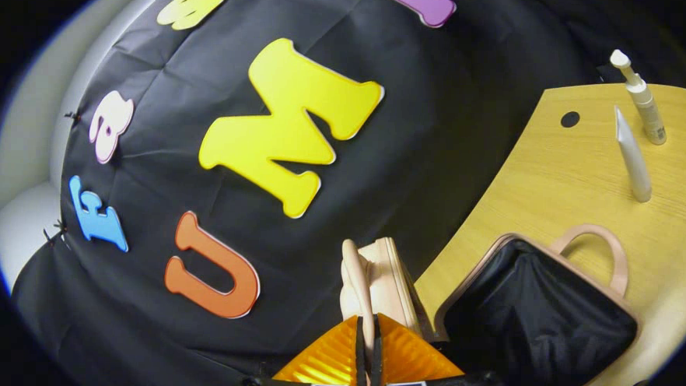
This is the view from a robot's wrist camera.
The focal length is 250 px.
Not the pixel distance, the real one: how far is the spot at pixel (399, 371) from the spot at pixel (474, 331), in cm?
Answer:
About 36.6cm.
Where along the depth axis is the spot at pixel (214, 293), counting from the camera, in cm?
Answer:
About 55.7cm.
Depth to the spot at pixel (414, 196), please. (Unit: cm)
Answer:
About 51.3cm.
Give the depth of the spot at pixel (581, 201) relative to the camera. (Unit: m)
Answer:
About 0.283m.
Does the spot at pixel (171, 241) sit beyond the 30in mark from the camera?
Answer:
Nope.
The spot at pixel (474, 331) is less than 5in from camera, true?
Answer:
Nope.
